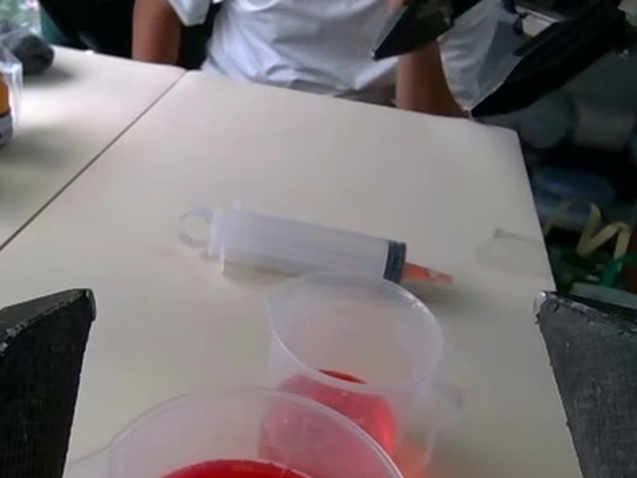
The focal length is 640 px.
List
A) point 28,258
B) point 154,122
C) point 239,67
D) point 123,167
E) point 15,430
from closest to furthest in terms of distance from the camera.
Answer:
point 15,430 → point 28,258 → point 123,167 → point 154,122 → point 239,67

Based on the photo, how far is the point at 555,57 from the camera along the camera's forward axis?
0.927 ft

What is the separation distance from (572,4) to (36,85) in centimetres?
53.0

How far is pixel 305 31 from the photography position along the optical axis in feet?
3.33

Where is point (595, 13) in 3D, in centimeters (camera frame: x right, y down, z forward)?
(11.9, -9.7, 29.1)

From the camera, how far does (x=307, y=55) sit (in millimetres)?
1041

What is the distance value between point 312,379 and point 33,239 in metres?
0.26

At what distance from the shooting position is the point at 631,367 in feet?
0.26

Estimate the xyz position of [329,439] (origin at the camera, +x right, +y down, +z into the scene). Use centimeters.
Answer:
(0.3, 6.5, 20.5)

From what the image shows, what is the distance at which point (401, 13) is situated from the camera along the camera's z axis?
0.33 metres

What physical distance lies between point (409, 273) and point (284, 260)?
0.09 meters

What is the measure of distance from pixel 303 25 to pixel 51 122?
0.54 m

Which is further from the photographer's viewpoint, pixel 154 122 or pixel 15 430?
pixel 154 122

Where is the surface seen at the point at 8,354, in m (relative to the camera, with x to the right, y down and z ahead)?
(-0.035, 0.013, 0.069)

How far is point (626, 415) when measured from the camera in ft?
0.26

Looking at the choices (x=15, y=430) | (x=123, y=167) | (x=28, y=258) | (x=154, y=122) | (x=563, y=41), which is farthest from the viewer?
(x=154, y=122)

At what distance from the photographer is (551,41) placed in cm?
28.3

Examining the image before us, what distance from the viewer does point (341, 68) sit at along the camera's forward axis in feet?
3.45

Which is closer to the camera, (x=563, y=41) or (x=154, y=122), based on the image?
(x=563, y=41)

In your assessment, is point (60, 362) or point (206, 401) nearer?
point (60, 362)

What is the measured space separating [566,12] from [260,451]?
0.24 m

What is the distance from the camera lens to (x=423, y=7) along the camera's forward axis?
327mm
